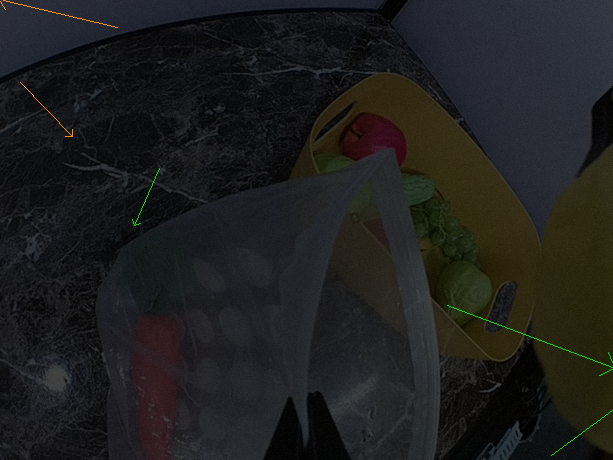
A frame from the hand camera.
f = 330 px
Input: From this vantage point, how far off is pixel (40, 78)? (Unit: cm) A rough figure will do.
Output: 30
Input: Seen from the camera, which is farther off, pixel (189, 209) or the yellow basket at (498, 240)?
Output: yellow basket at (498, 240)
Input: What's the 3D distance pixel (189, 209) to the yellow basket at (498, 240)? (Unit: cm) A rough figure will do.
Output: 39
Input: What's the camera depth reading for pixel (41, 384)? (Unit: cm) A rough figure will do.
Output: 22
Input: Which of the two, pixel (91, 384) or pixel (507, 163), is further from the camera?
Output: pixel (507, 163)
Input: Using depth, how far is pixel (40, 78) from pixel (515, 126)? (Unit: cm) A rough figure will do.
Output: 80
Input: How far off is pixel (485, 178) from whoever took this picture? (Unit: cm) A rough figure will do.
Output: 36
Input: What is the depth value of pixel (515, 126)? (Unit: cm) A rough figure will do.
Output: 54
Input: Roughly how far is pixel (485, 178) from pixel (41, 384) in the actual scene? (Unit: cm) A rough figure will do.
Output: 54
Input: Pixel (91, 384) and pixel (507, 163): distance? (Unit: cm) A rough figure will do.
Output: 77
